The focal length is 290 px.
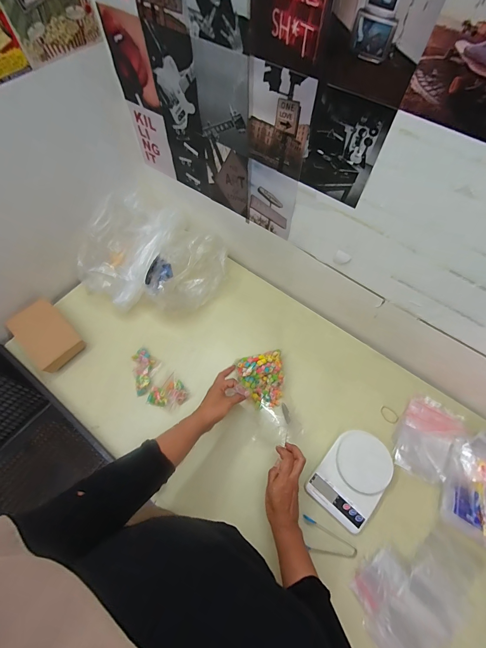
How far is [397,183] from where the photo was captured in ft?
1.450

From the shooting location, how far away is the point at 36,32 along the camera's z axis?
0.509 m

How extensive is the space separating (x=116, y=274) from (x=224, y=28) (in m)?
0.564

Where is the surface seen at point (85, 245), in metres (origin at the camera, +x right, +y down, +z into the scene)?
(-0.427, -0.212, 0.786)

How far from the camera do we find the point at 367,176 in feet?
1.502

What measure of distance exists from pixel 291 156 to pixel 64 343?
29.61 inches

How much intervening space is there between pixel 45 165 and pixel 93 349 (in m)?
0.465

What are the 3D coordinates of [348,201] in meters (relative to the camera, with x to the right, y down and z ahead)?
(0.186, -0.216, 0.513)

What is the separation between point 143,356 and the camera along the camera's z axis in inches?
29.36

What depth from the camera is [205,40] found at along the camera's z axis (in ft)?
1.515

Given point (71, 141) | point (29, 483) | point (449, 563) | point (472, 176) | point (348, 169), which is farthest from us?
point (29, 483)

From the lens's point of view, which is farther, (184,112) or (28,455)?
(28,455)

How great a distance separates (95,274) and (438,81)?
80.2 centimetres

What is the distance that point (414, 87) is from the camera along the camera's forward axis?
344mm

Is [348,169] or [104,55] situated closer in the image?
[348,169]

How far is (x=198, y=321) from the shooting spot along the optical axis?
2.613 ft

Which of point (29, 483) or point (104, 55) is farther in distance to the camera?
point (29, 483)

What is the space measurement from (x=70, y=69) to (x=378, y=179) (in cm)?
63.9

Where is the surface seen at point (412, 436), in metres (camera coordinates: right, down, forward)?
(0.385, 0.256, 0.660)

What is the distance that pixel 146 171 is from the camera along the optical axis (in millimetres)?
816

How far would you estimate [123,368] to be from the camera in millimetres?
747

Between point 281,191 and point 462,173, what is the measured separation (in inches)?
12.18

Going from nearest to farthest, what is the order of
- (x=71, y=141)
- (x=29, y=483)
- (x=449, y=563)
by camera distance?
1. (x=449, y=563)
2. (x=71, y=141)
3. (x=29, y=483)
